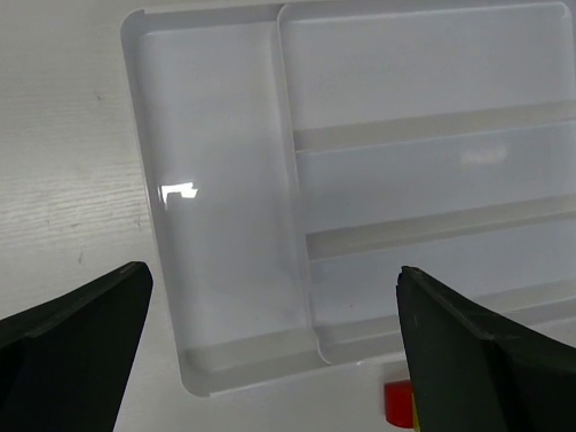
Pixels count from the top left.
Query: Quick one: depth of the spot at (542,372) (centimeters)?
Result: 6 cm
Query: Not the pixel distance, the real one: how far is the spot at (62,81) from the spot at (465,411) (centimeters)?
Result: 34 cm
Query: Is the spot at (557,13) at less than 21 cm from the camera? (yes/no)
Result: No
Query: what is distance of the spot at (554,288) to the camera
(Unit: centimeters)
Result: 40 cm
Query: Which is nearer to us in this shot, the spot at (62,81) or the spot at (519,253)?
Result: The spot at (62,81)
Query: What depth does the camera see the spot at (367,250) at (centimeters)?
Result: 37 cm
